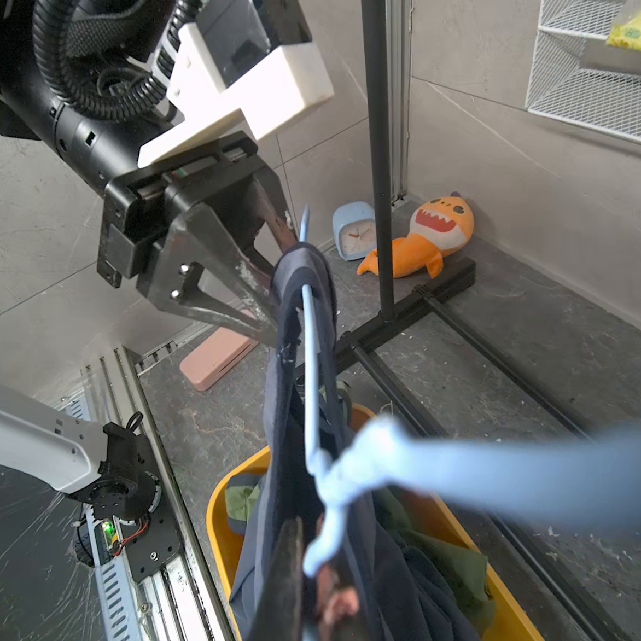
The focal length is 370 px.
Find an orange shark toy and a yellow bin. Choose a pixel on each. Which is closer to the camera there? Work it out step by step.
Orange shark toy: at (442, 220), depth ≈ 67.4 cm
Yellow bin: at (501, 634), depth ≈ 37.3 cm
Comparison: 37.3 < 67.4
Closer: yellow bin
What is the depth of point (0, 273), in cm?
56.9
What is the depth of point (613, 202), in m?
0.539
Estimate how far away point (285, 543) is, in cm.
8.0
